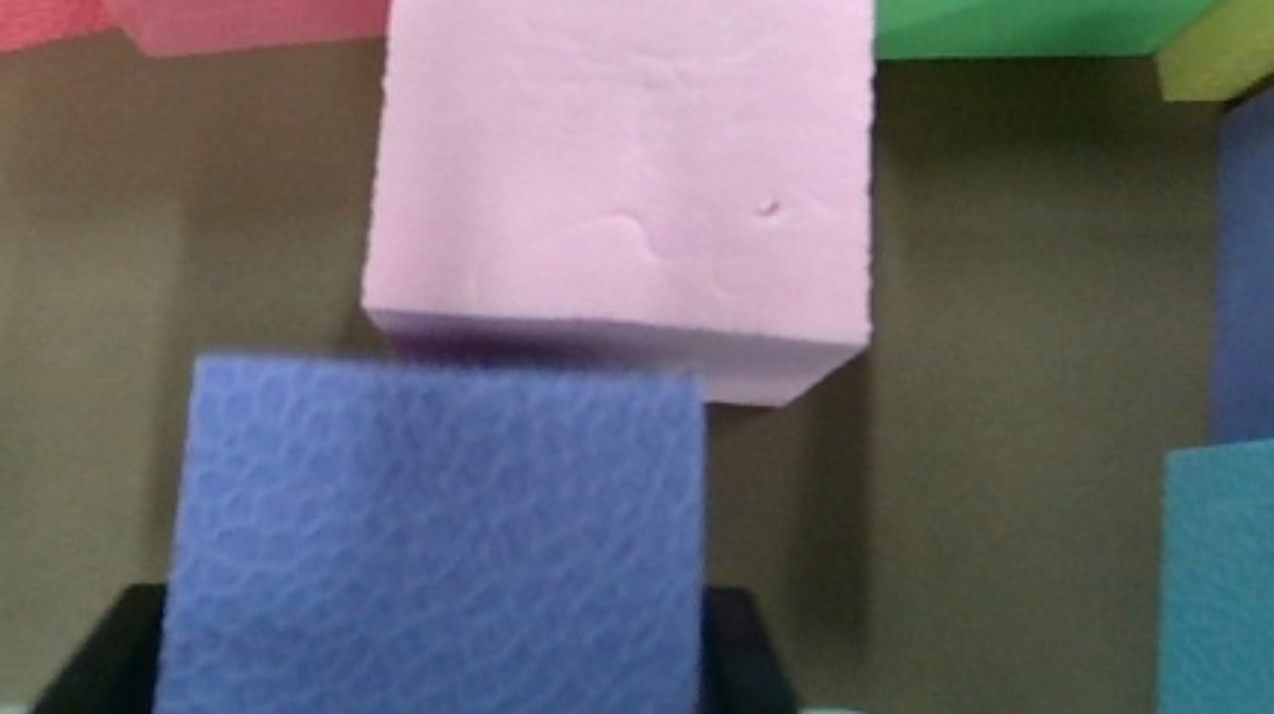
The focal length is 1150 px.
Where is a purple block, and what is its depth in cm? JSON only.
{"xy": [425, 647], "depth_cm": 12.7}
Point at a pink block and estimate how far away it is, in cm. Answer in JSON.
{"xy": [617, 140], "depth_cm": 14.2}
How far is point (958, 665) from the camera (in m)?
0.181
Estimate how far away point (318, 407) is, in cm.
13.5
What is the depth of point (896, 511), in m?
0.188
